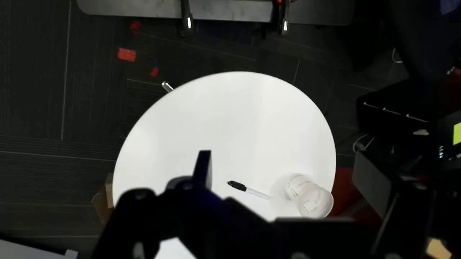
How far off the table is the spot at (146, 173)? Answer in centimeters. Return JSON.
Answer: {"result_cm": 0.0}
